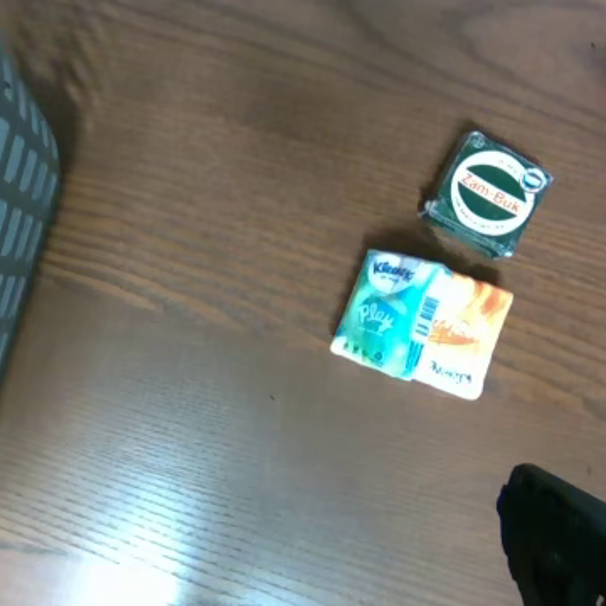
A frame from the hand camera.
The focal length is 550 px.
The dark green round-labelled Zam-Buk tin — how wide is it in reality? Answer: 6.3 cm.
